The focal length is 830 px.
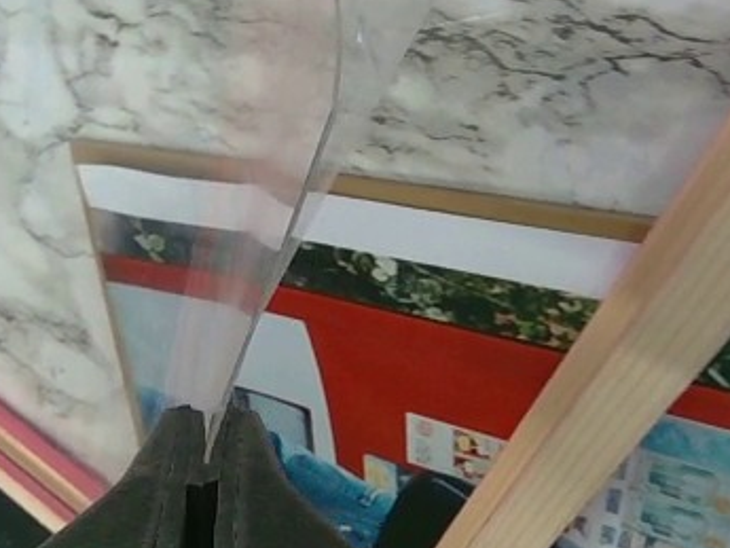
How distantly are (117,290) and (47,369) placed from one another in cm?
7.9

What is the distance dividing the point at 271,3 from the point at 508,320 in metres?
0.09

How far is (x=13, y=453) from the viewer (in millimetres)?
314

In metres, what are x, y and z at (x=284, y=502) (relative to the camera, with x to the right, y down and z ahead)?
(-0.009, 0.027, 0.096)

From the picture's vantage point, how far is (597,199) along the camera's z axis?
0.582 ft

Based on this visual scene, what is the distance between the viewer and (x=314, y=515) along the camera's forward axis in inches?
3.66

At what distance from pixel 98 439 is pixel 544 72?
0.737 ft

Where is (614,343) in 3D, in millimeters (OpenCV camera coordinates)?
(49, 14, 174)

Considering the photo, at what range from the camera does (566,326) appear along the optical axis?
189 mm

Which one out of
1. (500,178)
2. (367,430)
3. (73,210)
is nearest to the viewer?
(500,178)

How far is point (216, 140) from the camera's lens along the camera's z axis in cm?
21.6

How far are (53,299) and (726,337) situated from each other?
0.703 feet

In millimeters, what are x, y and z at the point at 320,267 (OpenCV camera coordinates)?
(-12, -2, 213)

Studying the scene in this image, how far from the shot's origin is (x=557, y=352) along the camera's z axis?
193 mm

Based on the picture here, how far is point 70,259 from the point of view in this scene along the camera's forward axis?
0.884 ft

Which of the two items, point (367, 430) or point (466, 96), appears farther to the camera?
point (367, 430)

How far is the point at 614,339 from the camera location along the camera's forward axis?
0.17 meters

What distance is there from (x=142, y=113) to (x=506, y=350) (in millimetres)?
115

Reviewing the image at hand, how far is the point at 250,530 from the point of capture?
0.285ft

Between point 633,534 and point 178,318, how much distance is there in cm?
13.6

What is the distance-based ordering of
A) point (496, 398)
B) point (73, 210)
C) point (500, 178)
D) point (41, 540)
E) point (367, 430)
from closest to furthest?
point (500, 178)
point (496, 398)
point (367, 430)
point (73, 210)
point (41, 540)

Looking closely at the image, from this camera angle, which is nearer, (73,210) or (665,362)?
(665,362)

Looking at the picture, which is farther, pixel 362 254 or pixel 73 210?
pixel 73 210
